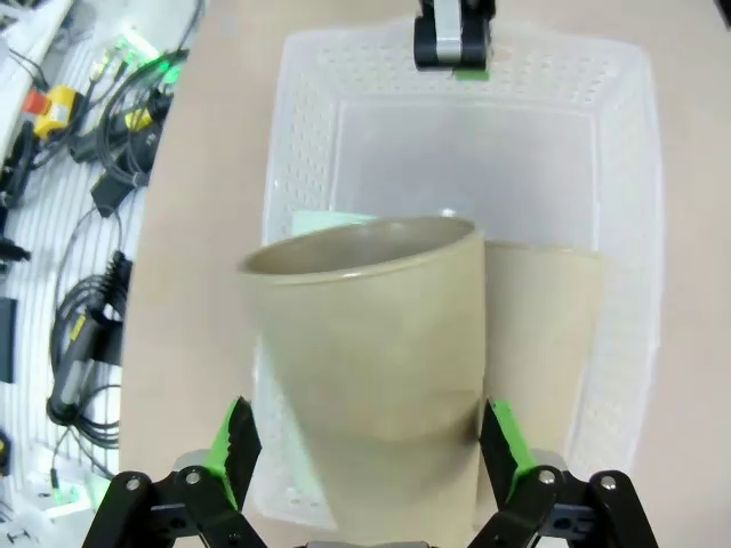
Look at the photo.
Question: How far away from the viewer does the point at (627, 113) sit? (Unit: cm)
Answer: 19.8 centimeters

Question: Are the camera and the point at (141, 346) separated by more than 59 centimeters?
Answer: no

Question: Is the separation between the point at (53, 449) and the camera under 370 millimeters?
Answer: no

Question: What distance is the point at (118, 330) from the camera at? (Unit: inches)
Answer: 18.7 inches

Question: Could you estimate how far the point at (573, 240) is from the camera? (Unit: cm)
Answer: 27.1 centimeters

